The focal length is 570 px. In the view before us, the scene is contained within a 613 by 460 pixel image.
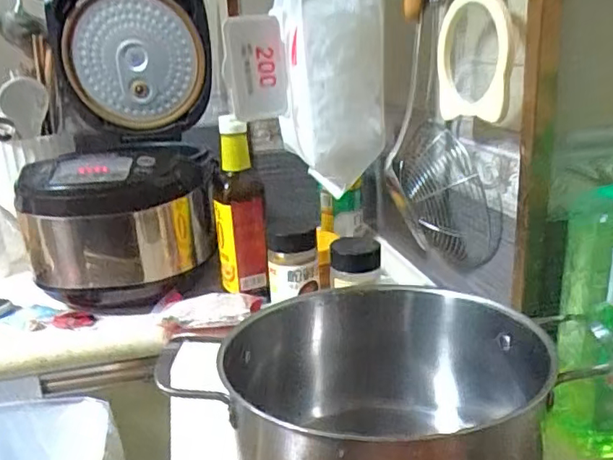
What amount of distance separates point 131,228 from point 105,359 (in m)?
0.16

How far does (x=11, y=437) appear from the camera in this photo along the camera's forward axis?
669mm

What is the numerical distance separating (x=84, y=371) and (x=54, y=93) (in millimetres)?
428

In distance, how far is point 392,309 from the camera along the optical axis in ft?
1.66

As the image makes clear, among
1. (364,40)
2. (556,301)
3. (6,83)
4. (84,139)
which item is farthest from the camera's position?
(84,139)

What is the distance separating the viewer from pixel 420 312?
504mm

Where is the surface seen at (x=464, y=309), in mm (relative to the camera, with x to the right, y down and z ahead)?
(131, 66, 472)

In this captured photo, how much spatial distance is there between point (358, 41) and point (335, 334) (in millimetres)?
278

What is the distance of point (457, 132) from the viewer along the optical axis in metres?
0.50

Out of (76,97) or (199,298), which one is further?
(76,97)

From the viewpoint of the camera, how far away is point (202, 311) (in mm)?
656

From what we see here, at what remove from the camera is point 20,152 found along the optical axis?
0.85 meters

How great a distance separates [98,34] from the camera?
76.9 cm

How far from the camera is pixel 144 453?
2.521 feet

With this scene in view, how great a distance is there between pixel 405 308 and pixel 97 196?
369 millimetres

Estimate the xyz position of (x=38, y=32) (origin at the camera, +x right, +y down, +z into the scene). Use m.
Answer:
(-0.377, -0.278, 0.811)

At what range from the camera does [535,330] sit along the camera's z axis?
1.394 ft

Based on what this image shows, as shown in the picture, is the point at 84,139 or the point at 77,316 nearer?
the point at 77,316

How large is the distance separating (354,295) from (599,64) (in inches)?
10.80

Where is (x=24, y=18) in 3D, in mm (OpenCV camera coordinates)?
(-400, -299, 817)

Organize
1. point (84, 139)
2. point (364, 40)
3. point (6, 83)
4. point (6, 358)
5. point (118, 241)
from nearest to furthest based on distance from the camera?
point (364, 40) < point (6, 358) < point (118, 241) < point (6, 83) < point (84, 139)

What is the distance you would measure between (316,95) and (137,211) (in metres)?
0.27

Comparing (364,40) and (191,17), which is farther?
(191,17)
